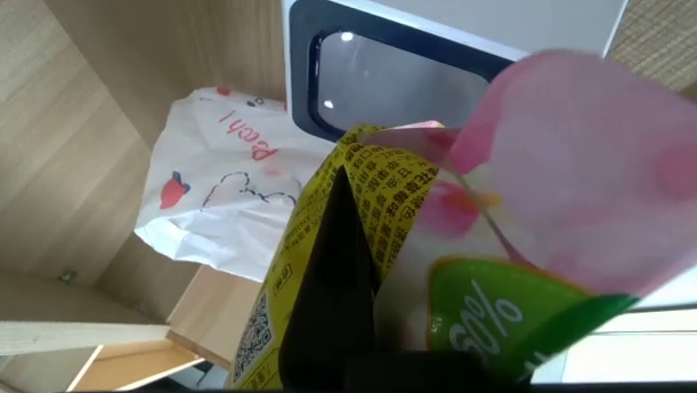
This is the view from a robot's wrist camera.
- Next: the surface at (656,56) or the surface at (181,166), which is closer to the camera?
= surface at (656,56)
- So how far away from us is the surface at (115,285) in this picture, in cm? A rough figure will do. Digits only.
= 64
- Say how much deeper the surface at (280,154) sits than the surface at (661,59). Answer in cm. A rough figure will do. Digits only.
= 9
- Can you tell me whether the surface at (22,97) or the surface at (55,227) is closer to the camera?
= surface at (22,97)
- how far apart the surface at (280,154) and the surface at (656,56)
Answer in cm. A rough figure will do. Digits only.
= 19
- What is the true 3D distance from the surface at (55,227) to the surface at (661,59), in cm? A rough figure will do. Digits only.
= 63
